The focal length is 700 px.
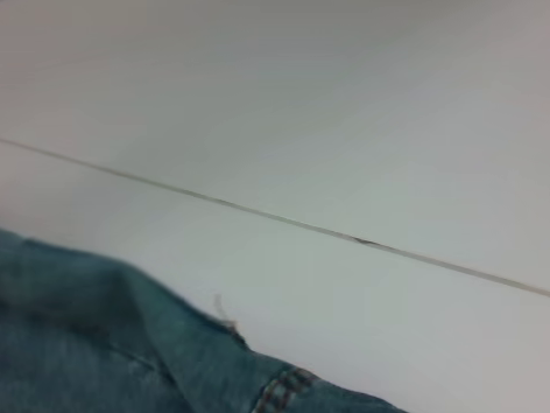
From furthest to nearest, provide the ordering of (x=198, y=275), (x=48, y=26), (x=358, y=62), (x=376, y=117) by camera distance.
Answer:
1. (x=48, y=26)
2. (x=358, y=62)
3. (x=376, y=117)
4. (x=198, y=275)

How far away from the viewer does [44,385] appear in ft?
1.133

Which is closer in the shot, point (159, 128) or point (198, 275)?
point (198, 275)

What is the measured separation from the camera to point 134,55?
765 millimetres

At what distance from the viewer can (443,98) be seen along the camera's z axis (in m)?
0.607

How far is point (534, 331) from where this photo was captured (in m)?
0.362

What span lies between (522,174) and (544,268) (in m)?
0.107

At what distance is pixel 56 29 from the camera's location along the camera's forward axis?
863mm

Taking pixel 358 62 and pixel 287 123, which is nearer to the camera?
pixel 287 123

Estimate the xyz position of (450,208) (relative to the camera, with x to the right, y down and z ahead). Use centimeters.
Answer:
(11.5, 0.1, 46.5)

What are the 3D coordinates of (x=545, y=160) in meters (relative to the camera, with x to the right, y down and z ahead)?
(0.191, -0.032, 0.505)

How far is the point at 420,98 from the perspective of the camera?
0.611 m

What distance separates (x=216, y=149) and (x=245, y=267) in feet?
0.531

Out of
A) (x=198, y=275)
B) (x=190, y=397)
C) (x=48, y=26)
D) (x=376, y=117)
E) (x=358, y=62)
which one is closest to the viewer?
(x=190, y=397)

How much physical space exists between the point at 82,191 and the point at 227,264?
6.12 inches

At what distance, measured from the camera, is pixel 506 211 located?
0.455 m

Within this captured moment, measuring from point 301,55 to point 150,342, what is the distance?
17.50 inches

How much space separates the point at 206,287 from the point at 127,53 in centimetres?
43.6

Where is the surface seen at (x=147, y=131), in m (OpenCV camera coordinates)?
(-0.109, -0.064, 0.605)

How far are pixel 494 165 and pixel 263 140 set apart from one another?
0.178 metres

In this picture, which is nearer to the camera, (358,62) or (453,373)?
(453,373)

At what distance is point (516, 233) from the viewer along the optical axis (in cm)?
43.4

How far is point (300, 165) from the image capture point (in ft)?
1.744
